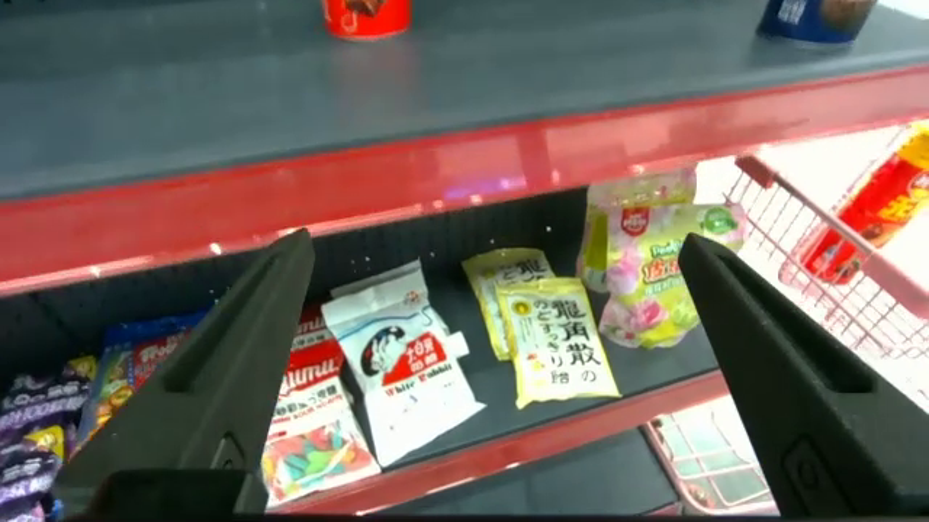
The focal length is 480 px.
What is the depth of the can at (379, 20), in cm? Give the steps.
Actual span: about 6.4 cm
Edge pixels: (325, 20), (410, 20)
Apparent span = 410 - 325 = 85 px
Distance = focal length * actual span / apparent span = 480 * 6.4 / 85 = 36.1 cm
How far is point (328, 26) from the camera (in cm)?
36.5
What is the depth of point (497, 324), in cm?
66.2
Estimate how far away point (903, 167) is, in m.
0.520
